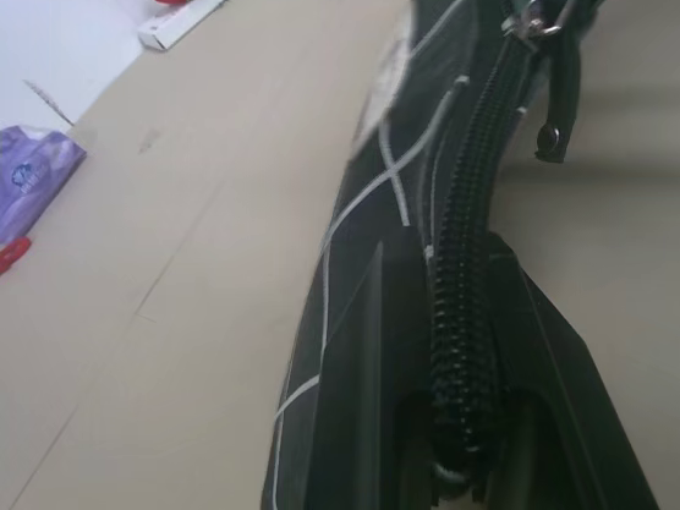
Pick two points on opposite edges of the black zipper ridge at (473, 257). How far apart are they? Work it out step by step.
True span: about 6.6 cm
Edges: (456, 481), (488, 79)
Span in pixels = sqrt((488 - 456)^2 + (481 - 79)^2) = 403 px
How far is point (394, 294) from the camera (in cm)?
7.0
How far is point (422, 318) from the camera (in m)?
0.07
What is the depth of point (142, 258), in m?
0.29
